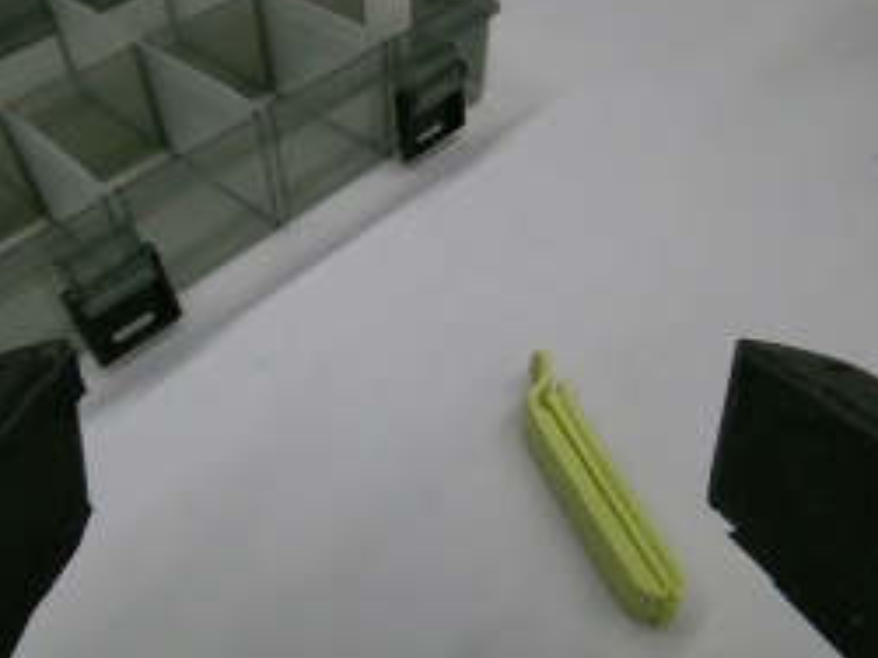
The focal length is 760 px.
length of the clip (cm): 6
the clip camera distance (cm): 16
